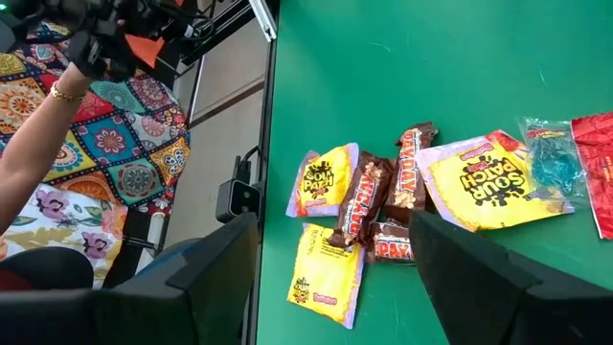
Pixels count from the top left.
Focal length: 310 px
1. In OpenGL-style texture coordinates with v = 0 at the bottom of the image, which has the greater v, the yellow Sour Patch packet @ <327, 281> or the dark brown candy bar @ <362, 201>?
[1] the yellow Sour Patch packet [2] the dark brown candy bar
2
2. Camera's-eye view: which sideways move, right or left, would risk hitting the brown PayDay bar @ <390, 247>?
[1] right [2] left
1
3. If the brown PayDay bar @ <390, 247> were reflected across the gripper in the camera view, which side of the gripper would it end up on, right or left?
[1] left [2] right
1
